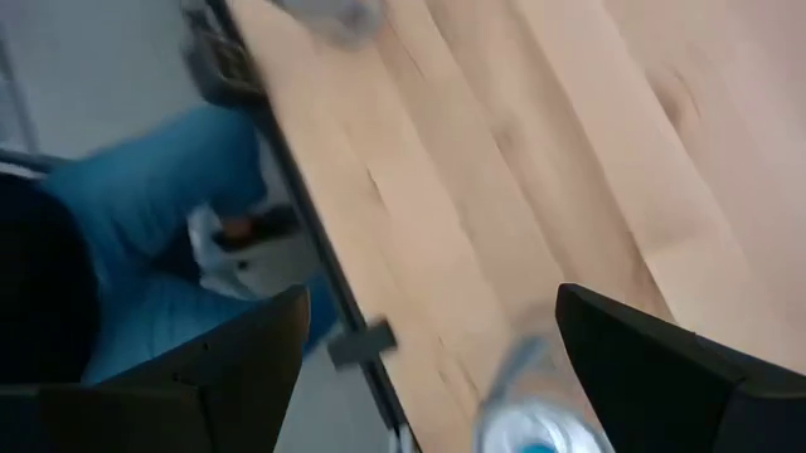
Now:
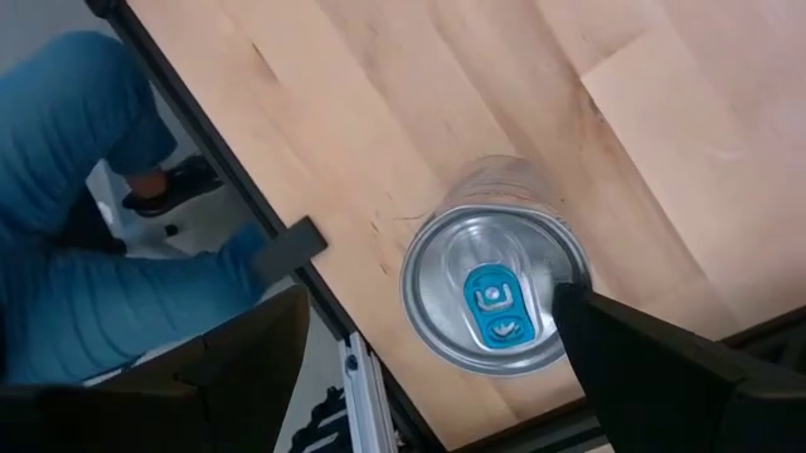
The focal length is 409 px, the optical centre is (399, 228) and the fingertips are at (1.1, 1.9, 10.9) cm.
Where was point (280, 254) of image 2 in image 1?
[356, 347]
